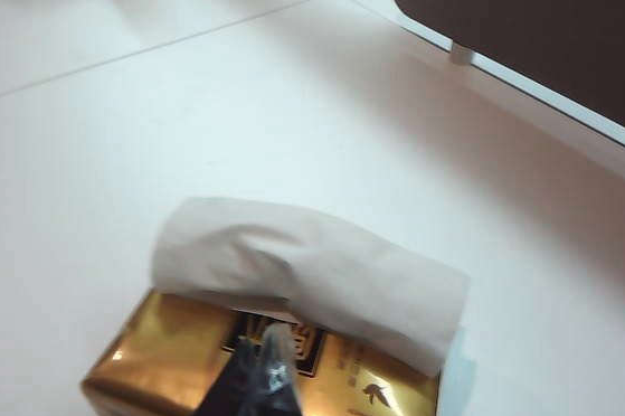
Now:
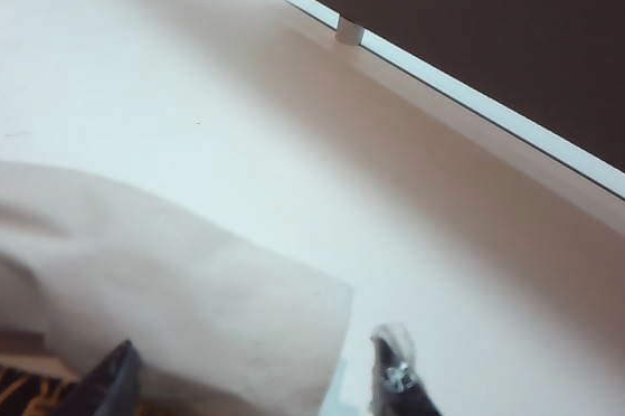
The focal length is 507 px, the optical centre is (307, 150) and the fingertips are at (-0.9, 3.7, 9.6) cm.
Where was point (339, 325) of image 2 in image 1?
[460, 297]
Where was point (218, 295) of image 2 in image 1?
[388, 279]
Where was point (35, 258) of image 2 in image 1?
[289, 257]
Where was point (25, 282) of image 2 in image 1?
[282, 270]
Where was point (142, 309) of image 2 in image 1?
[348, 285]
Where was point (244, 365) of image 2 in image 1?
[405, 317]
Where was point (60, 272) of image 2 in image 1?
[304, 265]
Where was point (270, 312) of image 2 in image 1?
[418, 289]
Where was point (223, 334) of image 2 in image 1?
[393, 300]
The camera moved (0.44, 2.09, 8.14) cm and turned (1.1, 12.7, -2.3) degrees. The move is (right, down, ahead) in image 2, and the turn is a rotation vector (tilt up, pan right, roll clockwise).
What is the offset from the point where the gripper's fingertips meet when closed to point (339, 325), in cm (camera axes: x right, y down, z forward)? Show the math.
In image 1: (460, 297)
Lens distortion: small, but the shift is too small to rely on once the turn is undone
Depth: about 11.2 cm
Right of the camera = (x - centre x) * depth / focal length = (339 - 307) * 11.2 / 507 = 0.7 cm
Down from the camera = (y - centre y) * depth / focal length = (325 - 150) * 11.2 / 507 = 3.9 cm
Offset = (right, down, depth) - fingertips = (0.7, 3.9, 11.2) - (-0.9, 3.7, 9.6) = (1.6, 0.2, 1.6) cm
Between the fingers? maybe
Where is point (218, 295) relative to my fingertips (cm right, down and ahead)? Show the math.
In image 1: (388, 279)
Lens distortion: small
Without the rotation = (388, 279) rotated by (-1.1, -12.7, 2.3) degrees = (270, 289)
Shift in x = 270 - 218 = 52 px
Pixels from centre = 270 - 307 = -37 px
Depth = (focal length * move right - pixels from centre * move ahead) / shift = (507 * 0.44 - (-37) * 8.14) / 52 = (223.08 - (-301.18)) / 52 = 524.26 / 52 = 10.1 cm
Right of the camera = (x - centre x) * depth / focal length = (218 - 307) * 10.1 / 507 = -1.8 cm
Down from the camera = (y - centre y) * depth / focal length = (295 - 150) * 10.1 / 507 = 2.9 cm
Offset = (right, down, depth) - fingertips = (-1.8, 2.9, 10.1) - (-0.9, 3.7, 9.6) = (-0.9, -0.8, 0.5) cm
Between the fingers? maybe
